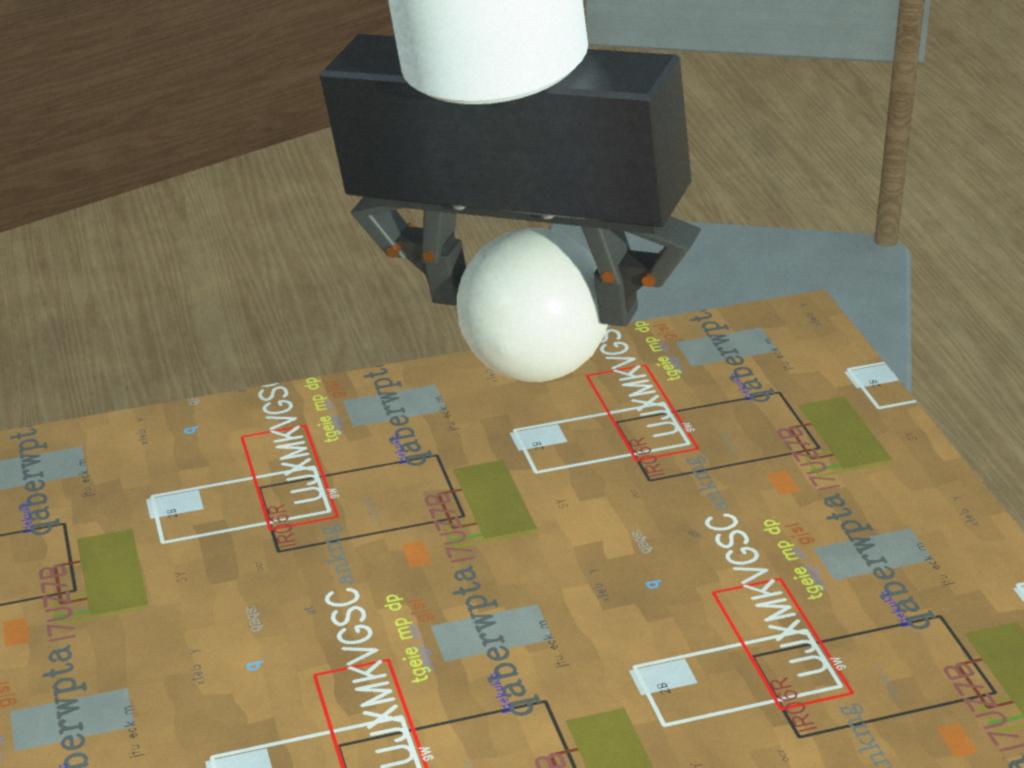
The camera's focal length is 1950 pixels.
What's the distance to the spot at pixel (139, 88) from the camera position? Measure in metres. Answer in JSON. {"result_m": 3.36}
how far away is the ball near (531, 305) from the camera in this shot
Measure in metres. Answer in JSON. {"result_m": 0.69}
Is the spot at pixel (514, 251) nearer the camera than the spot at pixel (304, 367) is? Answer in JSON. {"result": true}
